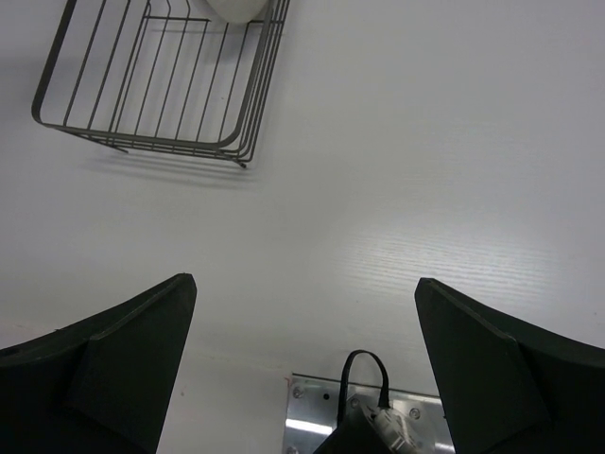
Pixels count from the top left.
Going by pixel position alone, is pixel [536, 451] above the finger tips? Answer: no
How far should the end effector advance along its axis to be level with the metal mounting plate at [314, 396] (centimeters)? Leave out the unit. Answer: 4.2
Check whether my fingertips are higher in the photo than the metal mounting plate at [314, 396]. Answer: yes
